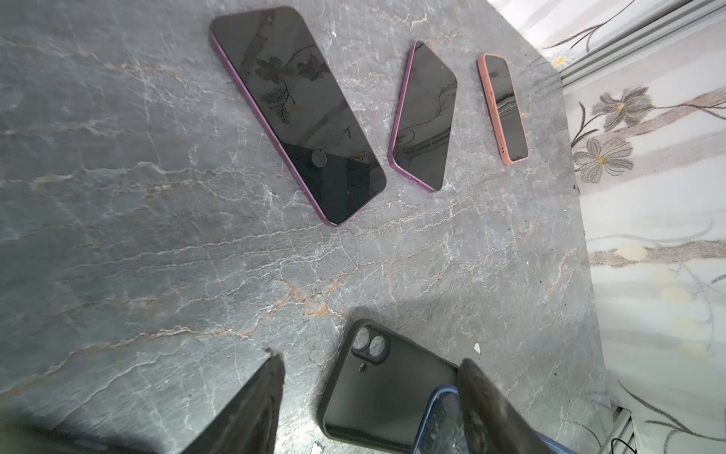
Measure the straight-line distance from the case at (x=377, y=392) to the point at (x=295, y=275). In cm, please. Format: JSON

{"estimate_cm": 11.0}

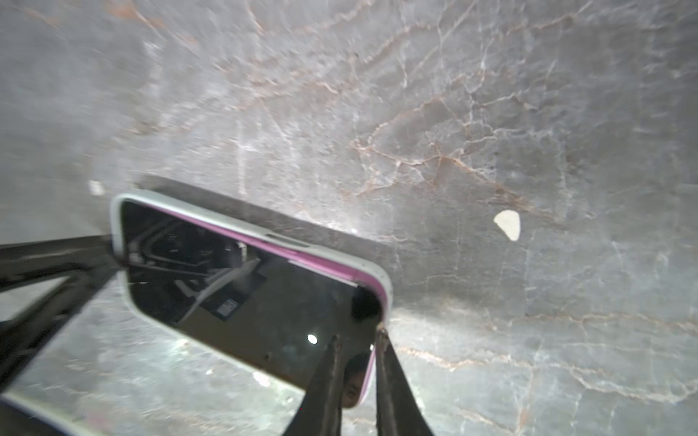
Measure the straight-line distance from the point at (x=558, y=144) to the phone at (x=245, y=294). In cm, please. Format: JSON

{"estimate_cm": 14.8}

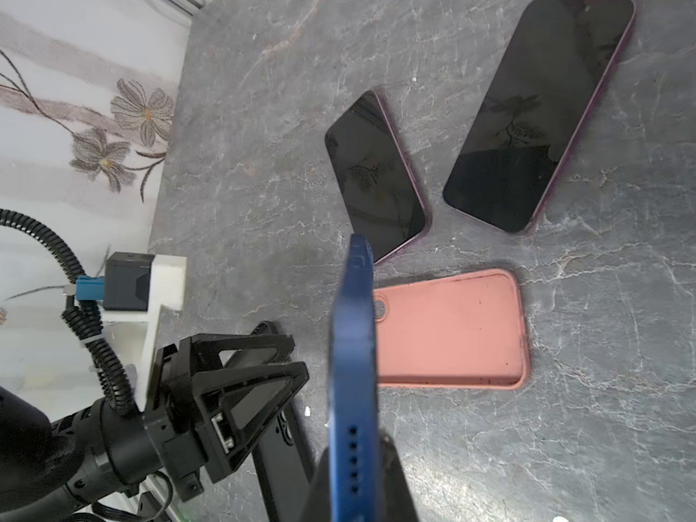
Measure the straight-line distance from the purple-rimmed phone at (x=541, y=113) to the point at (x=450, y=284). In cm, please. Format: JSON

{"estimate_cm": 12.4}

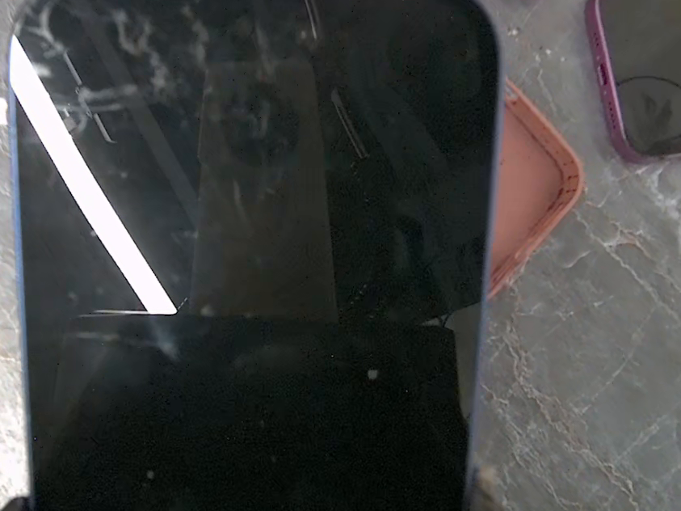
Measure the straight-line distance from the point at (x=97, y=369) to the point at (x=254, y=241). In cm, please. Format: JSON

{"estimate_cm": 3.2}

